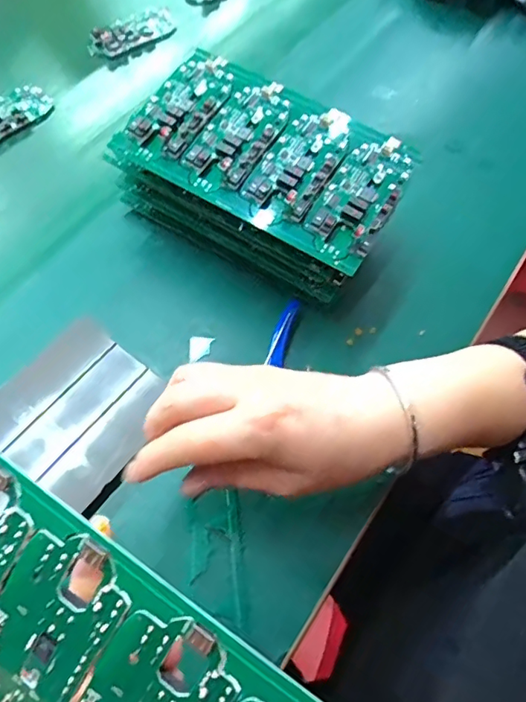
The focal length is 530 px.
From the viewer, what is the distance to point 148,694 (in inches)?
7.43

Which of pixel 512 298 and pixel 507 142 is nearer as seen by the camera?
pixel 507 142

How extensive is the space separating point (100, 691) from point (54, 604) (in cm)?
3.7

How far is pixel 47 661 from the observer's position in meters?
0.202

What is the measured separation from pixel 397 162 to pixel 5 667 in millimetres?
361

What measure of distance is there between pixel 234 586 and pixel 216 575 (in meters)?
0.012

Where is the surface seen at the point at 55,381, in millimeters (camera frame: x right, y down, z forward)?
(-141, 21, 351)

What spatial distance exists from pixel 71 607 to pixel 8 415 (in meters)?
0.177

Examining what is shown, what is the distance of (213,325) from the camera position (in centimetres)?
39.1

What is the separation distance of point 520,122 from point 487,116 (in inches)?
2.93

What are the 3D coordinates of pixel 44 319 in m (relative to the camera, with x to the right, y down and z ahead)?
(-0.169, -0.024, 0.400)

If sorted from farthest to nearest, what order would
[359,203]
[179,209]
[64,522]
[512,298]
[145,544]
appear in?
[512,298], [179,209], [359,203], [145,544], [64,522]

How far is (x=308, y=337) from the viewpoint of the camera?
0.423 m

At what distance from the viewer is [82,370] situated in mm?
350

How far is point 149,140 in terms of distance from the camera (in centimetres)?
35.9

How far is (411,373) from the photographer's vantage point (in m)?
0.310

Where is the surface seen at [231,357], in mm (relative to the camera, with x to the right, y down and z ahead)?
(-23, 5, 385)

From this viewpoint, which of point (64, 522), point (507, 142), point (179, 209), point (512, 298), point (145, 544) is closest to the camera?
point (64, 522)

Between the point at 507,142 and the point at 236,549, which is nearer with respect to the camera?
the point at 236,549

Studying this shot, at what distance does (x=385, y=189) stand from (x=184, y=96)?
6.17 inches

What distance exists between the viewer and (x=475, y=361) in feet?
1.036

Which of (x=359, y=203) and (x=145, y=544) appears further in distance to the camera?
(x=359, y=203)

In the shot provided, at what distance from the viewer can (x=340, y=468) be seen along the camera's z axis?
257mm
